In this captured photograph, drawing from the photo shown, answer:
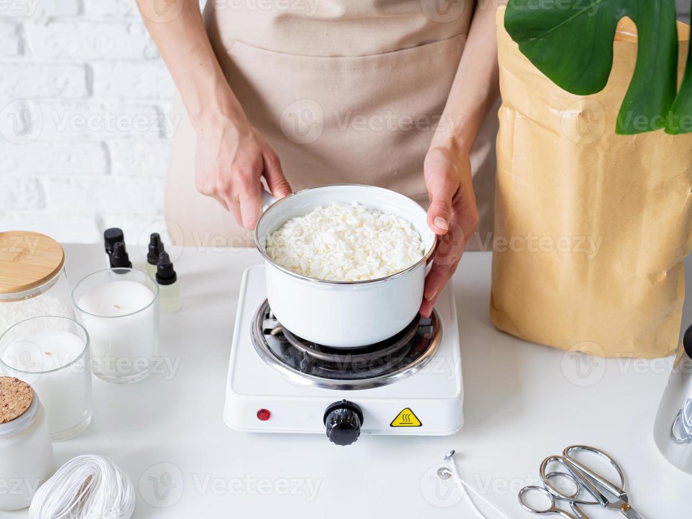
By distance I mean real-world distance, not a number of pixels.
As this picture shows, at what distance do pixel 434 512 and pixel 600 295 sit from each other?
1.29ft

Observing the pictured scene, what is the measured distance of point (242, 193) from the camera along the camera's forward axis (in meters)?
1.12

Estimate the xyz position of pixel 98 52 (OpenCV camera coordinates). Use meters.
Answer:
(-0.64, -0.54, 1.85)

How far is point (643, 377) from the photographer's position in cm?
105

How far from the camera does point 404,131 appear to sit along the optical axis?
1.37 metres

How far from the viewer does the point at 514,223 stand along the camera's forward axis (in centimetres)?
104

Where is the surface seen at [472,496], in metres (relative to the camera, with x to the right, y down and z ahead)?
(0.16, 0.29, 0.88)

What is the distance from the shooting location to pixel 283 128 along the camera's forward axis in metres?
1.36

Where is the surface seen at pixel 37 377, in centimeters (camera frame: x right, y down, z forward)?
(-37, 14, 86)

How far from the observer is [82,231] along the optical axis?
7.10 ft

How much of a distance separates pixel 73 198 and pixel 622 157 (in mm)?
1647

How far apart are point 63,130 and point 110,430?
1.28 m

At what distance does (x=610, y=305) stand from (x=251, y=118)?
0.74m

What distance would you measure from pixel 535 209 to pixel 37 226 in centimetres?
167

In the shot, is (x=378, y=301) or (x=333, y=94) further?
(x=333, y=94)

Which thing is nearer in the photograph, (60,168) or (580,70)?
(580,70)

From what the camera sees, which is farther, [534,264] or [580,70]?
[534,264]

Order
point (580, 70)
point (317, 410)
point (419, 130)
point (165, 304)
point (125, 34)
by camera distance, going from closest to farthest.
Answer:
point (580, 70) < point (317, 410) < point (165, 304) < point (419, 130) < point (125, 34)

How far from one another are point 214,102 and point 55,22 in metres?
0.84

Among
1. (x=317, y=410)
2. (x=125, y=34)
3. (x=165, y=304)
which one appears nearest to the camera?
(x=317, y=410)

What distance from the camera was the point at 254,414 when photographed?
3.02 ft

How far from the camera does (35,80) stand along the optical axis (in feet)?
6.25

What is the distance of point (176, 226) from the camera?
150 cm
